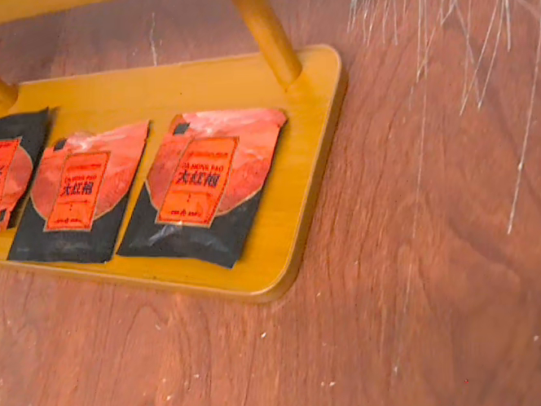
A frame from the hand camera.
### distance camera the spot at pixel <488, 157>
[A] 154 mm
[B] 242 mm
B

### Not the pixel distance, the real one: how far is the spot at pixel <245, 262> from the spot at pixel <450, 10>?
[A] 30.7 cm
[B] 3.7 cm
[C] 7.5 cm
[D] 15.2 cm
D

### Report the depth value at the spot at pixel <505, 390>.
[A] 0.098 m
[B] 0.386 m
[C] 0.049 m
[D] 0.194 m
D

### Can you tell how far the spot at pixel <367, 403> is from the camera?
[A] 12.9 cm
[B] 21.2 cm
B

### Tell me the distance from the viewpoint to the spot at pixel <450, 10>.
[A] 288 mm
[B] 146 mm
A

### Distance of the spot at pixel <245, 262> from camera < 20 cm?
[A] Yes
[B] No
B

